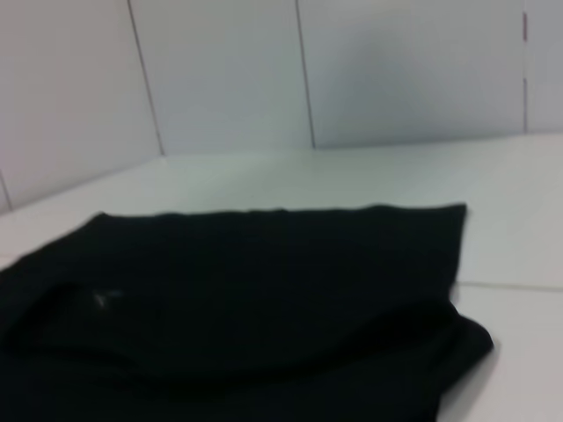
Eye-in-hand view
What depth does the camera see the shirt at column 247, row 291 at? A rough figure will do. ~19in
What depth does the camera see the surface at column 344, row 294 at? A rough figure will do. ~17in
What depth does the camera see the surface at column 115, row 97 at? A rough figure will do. ~43in
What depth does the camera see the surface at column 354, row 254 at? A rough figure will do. ~21in
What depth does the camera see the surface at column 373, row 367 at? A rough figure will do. ~13in
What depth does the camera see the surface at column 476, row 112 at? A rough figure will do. ~37in
